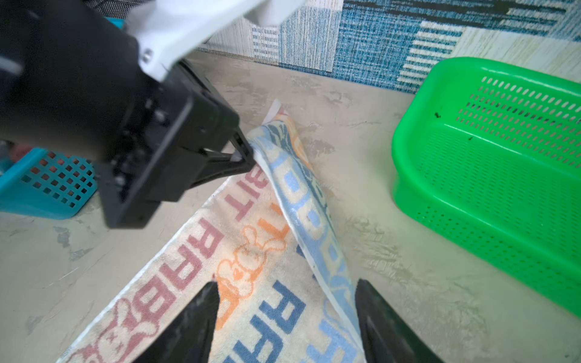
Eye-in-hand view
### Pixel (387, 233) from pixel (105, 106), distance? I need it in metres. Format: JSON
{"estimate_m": 0.293}

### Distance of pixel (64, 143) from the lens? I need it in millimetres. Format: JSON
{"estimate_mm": 76}

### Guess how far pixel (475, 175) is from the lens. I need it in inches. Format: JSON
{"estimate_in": 12.0}

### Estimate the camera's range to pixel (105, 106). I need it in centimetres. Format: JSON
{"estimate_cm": 7.6}

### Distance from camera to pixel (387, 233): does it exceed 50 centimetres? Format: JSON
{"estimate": false}

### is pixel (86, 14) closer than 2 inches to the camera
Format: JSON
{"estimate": false}

